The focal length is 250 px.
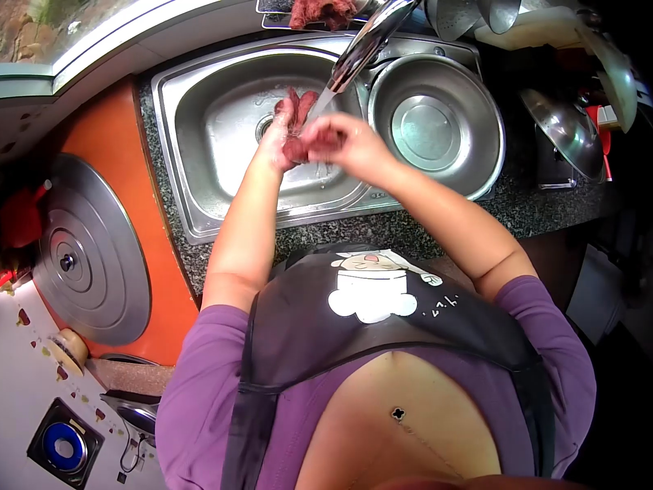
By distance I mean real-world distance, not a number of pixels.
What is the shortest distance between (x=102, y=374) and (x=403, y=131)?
147.8cm

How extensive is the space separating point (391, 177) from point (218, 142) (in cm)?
54.3

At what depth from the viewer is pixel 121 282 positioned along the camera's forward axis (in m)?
0.521

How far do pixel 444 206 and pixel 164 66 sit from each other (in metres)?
0.619

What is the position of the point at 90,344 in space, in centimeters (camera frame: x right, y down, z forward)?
(-93.2, 40.1, 61.2)

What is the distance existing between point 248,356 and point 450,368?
0.177m

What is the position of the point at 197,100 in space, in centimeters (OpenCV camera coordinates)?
(-29.7, -35.5, 47.5)

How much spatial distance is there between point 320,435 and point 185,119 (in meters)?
0.640

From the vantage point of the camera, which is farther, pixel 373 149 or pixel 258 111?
pixel 258 111

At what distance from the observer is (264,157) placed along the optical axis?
0.399 metres

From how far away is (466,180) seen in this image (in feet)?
1.819

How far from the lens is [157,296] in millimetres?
557

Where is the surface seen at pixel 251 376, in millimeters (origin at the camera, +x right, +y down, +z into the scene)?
(-56, 103, 171)

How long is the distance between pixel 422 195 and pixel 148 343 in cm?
84.7

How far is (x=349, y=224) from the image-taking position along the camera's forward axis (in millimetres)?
567

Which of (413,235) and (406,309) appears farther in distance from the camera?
(413,235)

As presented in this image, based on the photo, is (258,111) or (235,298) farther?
(258,111)

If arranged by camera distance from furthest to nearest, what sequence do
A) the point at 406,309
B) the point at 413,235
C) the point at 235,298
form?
the point at 413,235
the point at 235,298
the point at 406,309

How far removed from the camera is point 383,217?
57.0 cm

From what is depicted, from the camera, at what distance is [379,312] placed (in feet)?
0.770

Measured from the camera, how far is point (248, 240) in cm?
35.5

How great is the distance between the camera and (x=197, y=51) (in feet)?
1.232

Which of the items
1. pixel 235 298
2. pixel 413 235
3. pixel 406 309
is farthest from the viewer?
pixel 413 235
